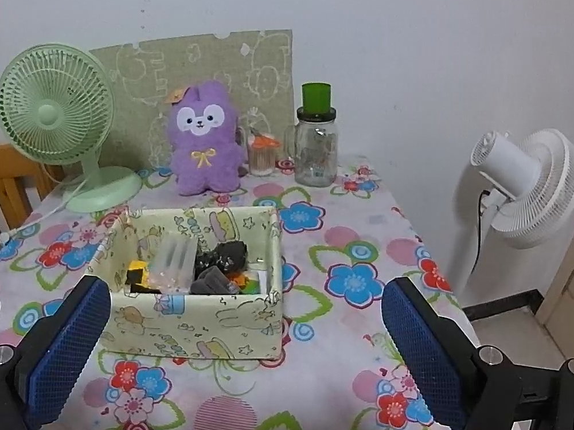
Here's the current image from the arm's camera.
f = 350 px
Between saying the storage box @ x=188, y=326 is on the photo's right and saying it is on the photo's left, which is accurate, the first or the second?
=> the second
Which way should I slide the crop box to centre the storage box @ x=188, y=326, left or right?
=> left
